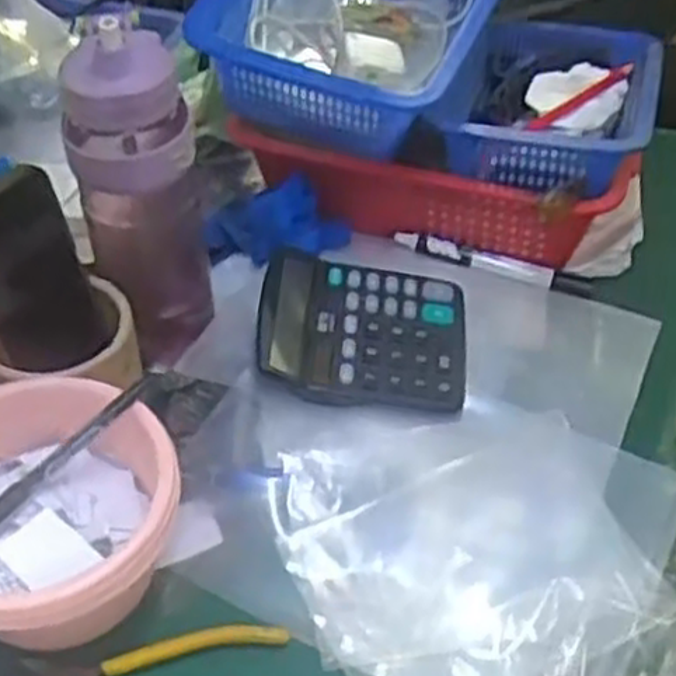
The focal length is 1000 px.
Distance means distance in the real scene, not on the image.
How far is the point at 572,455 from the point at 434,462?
0.320 ft

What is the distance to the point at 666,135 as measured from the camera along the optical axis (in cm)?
93.7

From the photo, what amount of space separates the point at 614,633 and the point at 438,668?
101mm

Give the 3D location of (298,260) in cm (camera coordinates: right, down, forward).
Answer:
(-3.0, -5.8, 74.3)

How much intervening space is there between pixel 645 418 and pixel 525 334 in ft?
0.36

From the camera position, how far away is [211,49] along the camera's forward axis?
0.72m

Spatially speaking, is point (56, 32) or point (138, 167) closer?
point (138, 167)

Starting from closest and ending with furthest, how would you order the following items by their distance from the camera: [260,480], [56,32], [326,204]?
[260,480] → [326,204] → [56,32]

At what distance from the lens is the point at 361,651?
575mm

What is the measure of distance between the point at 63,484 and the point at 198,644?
12.2cm

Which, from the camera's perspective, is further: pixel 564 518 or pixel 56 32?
pixel 56 32

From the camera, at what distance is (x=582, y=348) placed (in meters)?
0.76

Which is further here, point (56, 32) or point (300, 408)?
point (56, 32)

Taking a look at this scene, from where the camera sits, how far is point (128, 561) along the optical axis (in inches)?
21.02

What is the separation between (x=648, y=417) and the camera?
28.01 inches

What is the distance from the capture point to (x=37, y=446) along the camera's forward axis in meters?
0.60

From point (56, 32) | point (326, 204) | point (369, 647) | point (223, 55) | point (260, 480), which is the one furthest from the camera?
point (56, 32)

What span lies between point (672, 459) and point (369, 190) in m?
0.31

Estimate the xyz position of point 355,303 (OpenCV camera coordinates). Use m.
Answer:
(0.013, -0.025, 0.733)

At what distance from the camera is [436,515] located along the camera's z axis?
646 millimetres

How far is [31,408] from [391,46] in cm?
41.5

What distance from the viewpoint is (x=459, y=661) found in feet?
1.86

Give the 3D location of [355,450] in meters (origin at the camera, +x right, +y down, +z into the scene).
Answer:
(0.012, 0.076, 0.669)
